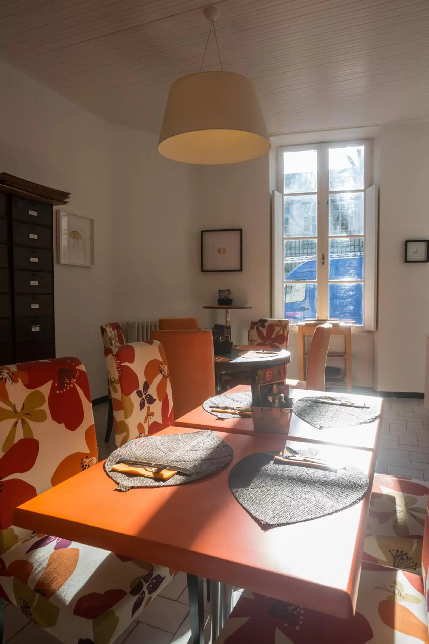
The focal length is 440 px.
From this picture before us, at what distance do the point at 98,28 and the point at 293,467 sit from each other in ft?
10.9

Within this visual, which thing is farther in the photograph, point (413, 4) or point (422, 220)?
point (422, 220)

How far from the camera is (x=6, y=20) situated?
3004 mm

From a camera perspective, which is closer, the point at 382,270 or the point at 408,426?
the point at 408,426

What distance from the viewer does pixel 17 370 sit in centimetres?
132

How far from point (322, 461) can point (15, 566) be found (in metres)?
0.85

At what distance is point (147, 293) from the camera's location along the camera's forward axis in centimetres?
529

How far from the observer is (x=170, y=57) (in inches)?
138

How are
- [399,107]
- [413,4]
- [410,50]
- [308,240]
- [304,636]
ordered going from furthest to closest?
[308,240]
[399,107]
[410,50]
[413,4]
[304,636]

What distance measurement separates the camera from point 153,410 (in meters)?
1.87

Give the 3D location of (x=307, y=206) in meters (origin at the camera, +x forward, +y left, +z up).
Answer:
(5.63, -1.18, 1.47)

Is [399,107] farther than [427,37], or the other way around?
[399,107]

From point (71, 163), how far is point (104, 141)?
2.19 feet

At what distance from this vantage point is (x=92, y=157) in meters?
4.56

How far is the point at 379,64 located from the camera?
12.0 ft

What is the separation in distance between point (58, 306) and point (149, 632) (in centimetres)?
306

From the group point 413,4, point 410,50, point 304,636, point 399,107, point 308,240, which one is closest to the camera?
point 304,636

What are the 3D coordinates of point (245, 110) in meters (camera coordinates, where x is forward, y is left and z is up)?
(1.89, -0.13, 0.91)

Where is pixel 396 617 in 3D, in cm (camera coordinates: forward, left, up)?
(97, -40, -65)

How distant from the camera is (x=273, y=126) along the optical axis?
5098 mm

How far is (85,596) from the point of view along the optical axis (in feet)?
3.43

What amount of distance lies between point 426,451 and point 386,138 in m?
3.47

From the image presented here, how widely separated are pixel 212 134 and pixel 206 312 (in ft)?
11.6
